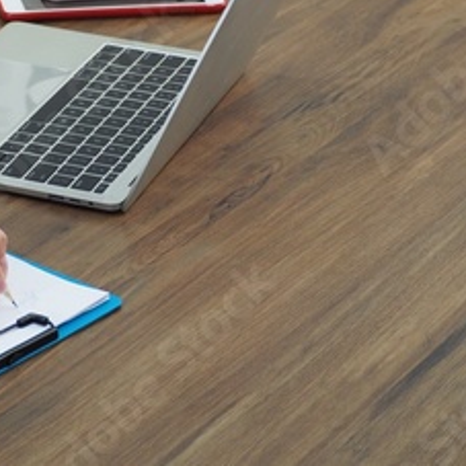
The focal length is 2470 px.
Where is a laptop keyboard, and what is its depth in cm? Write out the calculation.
Position in the image: (95, 120)
Endpoints: (13, 177), (193, 58)
Span in pixels = √((193 - 13)² + (177 - 58)²) = 216 px
Physical span ≈ 16.7 cm
Depth = focal length · physical span / span in pixels = 2470 · 16.7 / 216 = 191.0 cm
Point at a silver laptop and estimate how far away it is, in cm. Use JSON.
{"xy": [91, 95], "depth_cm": 195.4}
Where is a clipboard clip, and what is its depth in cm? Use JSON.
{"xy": [5, 356], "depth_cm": 162.9}
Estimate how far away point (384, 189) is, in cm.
184.7
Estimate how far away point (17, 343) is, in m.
1.64
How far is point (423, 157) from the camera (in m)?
1.89
